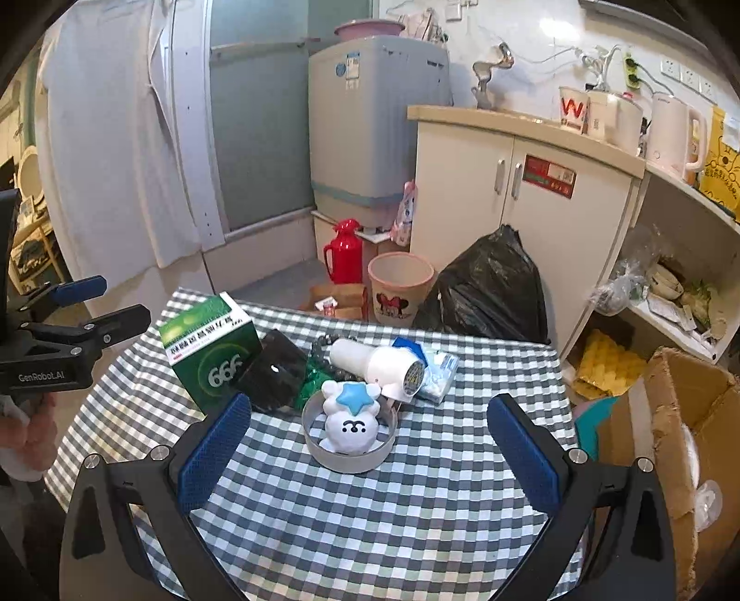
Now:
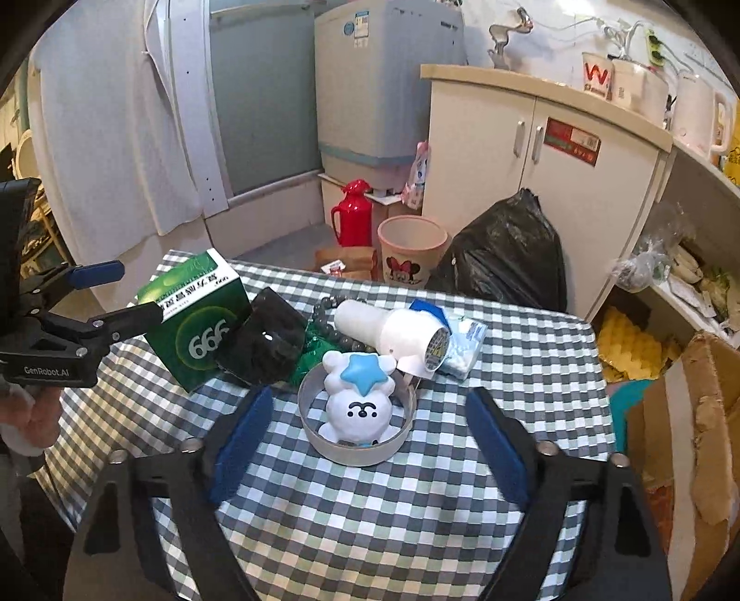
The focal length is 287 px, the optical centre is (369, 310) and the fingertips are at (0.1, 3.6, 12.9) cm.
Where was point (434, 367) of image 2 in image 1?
[411, 393]
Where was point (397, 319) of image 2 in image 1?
[381, 354]
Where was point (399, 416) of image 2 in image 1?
[384, 433]
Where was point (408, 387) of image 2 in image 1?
[390, 409]
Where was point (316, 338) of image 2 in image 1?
[315, 370]
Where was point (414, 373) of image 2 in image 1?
[395, 398]
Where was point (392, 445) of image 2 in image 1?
[379, 455]
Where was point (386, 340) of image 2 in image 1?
[373, 372]
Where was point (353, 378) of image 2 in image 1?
[346, 402]
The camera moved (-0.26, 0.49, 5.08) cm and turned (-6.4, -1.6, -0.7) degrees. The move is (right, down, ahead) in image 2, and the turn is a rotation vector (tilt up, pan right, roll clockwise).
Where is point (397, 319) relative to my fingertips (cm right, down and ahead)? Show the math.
Same point in image 1: (381, 354)
Lens distortion: small
With the camera's turn undone = (381, 354) rotated by (6.4, 1.6, 0.7) degrees = (389, 322)
Shift in x = 389 - 397 = -8 px, too small to triangulate
Depth ~ 20.5 cm
Right of the camera = (x - centre x) * depth / focal length = (397 - 369) * 20.5 / 287 = 2.0 cm
Down from the camera = (y - centre y) * depth / focal length = (319 - 310) * 20.5 / 287 = 0.6 cm
From the fingertips = (right, down, depth) - fingertips = (2.0, 0.6, 20.5) - (0.1, 3.6, 12.9) = (1.9, -3.0, 7.6) cm
Would the fingertips close on that exact spot? no
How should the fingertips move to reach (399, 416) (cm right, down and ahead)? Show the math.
Same point in image 1: (384, 433)
Lens distortion: too large to triangulate
Depth ~ 20.7 cm
Right of the camera ~ 2.3 cm
Down from the camera ~ 8.1 cm
From the fingertips = (right, down, depth) - fingertips = (2.3, 8.1, 20.7) - (0.1, 3.6, 12.9) = (2.2, 4.5, 7.8) cm
Would the fingertips close on that exact spot? no
